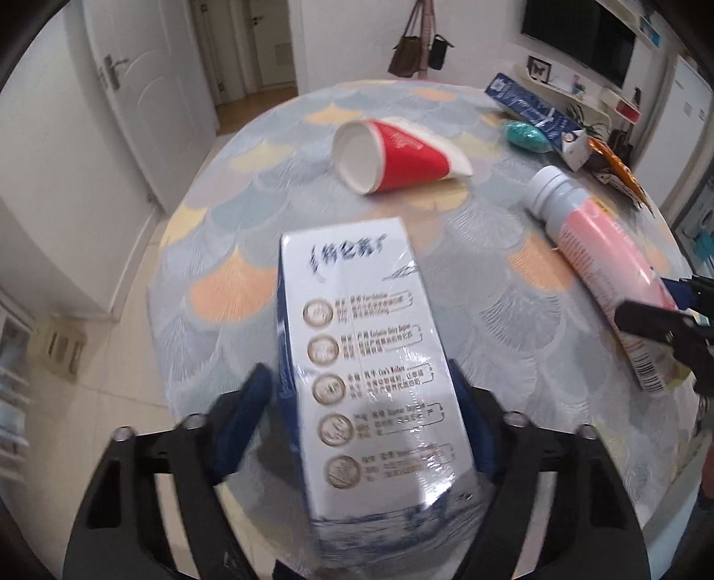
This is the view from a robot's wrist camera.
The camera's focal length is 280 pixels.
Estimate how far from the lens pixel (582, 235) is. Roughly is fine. Around 13 centimetres.
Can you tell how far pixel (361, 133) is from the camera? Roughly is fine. Around 16 centimetres.
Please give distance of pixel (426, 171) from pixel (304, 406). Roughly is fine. Around 16 centimetres.
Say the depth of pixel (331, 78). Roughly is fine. Around 129 centimetres.
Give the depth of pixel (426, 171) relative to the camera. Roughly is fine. Around 16 centimetres.
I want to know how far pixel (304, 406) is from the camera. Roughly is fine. Around 9 centimetres.
